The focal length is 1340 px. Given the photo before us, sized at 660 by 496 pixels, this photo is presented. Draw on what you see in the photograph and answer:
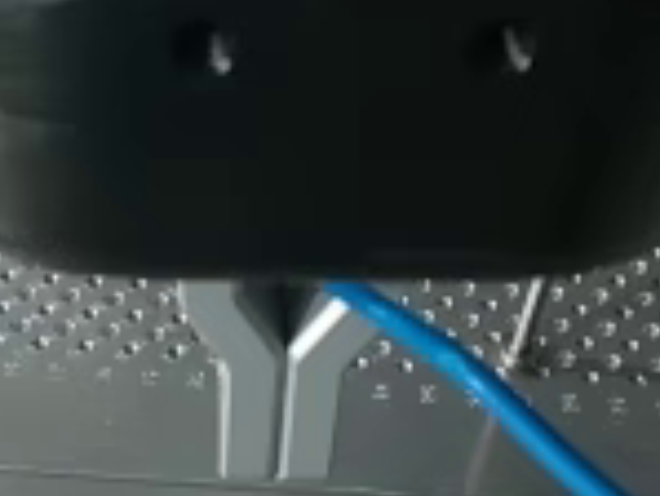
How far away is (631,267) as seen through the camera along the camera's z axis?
64.8cm

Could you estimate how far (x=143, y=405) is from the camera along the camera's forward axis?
558 millimetres

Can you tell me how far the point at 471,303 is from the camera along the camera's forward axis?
24.44 inches

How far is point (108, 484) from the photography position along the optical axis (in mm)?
526

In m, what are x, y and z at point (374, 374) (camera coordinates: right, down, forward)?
(0.019, 0.055, 0.585)

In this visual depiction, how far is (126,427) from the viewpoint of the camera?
0.548 metres

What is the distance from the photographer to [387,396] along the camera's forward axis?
0.575 metres

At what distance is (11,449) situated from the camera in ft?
1.752

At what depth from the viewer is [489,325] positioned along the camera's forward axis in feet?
2.007

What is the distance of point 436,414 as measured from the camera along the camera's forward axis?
571 millimetres
